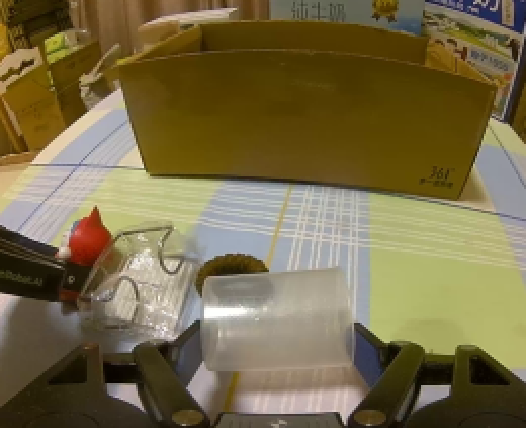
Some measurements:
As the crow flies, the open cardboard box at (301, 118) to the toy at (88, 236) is 18.9 centimeters.
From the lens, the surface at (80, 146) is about 40.0 centimeters away.
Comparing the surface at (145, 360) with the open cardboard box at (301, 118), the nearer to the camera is the surface at (145, 360).
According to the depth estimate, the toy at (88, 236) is 19.7 centimeters from the camera.
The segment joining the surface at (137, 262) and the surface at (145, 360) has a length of 12.9 centimeters.
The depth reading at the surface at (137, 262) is 19.7 centimeters.
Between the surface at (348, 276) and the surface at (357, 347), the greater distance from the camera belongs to the surface at (348, 276).
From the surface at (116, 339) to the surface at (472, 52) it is 66.2 centimeters.
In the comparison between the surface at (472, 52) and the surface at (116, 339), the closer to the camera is the surface at (116, 339).
